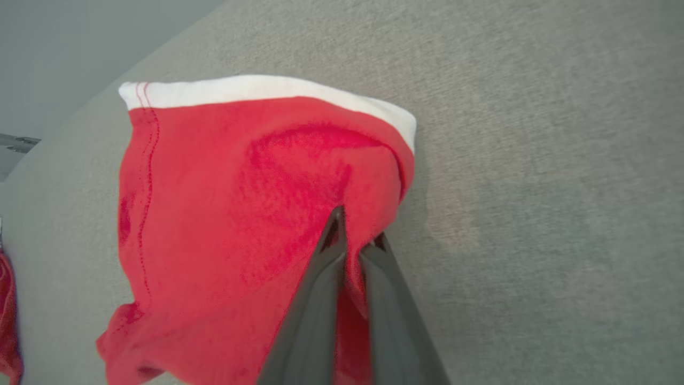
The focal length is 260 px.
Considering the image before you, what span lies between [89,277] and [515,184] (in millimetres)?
359

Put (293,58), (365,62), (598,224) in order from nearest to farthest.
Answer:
(598,224), (365,62), (293,58)

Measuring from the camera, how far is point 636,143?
0.106 metres

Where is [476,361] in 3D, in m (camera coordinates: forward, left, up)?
(0.120, -0.062, -0.078)

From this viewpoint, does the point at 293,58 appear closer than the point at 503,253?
No

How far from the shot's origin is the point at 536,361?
0.367ft

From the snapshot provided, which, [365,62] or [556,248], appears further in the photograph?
[365,62]

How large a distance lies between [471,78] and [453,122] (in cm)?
2.4

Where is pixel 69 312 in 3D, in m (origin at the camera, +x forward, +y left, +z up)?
(0.259, 0.282, -0.124)

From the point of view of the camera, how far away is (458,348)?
0.124 meters

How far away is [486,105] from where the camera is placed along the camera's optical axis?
5.09 inches

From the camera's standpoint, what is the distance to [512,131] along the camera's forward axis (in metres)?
0.124

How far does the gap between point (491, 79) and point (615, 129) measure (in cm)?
5.6

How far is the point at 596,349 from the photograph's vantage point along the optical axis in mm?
104

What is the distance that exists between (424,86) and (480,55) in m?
0.030

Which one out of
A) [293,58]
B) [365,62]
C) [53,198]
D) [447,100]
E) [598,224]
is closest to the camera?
[598,224]

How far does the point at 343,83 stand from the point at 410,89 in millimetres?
41

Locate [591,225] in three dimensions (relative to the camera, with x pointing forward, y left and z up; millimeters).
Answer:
(109, -106, -14)

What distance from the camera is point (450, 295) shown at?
12.7 centimetres

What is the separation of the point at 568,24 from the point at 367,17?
10.5 centimetres

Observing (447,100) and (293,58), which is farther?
(293,58)

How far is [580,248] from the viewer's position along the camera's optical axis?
0.360 ft

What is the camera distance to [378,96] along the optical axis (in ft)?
0.497
